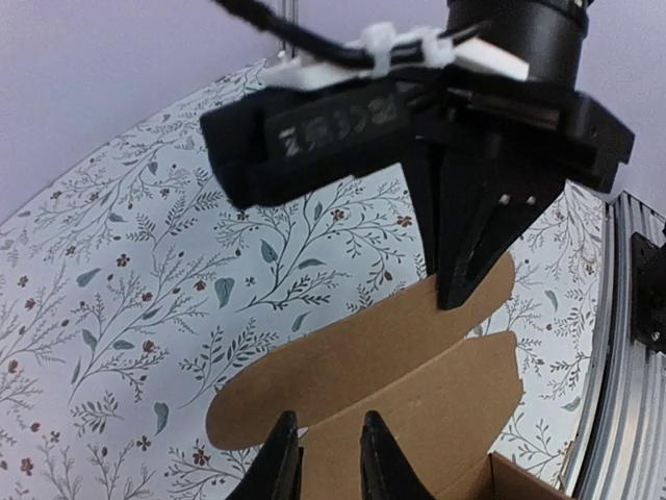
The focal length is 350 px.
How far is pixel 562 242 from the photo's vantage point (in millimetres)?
391

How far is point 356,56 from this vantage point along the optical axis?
69 mm

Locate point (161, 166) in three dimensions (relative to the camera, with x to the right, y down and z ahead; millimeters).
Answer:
(-228, -106, 437)

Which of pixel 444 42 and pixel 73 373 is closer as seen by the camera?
pixel 444 42

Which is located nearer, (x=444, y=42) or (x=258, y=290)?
(x=444, y=42)

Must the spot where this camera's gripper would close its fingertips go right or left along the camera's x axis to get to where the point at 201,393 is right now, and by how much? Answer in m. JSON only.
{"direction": "left", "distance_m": 0.106}

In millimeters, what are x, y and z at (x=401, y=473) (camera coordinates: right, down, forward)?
(15, 48, 63)

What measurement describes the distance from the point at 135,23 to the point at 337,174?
529mm

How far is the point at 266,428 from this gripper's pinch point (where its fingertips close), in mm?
50

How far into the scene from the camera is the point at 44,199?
1.277 ft

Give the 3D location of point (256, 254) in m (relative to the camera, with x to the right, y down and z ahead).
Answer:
(-0.075, 0.010, 0.354)

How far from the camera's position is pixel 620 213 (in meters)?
0.459

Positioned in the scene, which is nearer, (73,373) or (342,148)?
(342,148)

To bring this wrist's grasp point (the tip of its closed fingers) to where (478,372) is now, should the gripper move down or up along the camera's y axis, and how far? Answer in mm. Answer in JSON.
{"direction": "down", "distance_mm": 26}

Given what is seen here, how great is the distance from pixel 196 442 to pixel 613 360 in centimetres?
42.0

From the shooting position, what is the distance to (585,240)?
39.7 centimetres

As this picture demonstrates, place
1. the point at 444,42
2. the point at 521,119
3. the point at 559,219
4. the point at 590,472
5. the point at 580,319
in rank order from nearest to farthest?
the point at 444,42
the point at 521,119
the point at 590,472
the point at 580,319
the point at 559,219

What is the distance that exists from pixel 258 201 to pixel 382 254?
0.293m

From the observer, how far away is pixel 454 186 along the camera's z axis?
11.9 cm

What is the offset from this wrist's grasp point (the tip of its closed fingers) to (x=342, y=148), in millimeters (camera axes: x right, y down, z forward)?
(3, -75, -12)

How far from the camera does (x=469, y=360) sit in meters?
0.192

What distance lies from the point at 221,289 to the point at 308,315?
88 mm

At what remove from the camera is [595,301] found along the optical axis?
336mm

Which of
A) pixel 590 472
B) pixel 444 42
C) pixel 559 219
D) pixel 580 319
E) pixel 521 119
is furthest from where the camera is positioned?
pixel 559 219

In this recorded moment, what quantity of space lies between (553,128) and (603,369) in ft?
1.126

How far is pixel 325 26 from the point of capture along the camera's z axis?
0.627 meters

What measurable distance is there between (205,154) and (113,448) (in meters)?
0.372
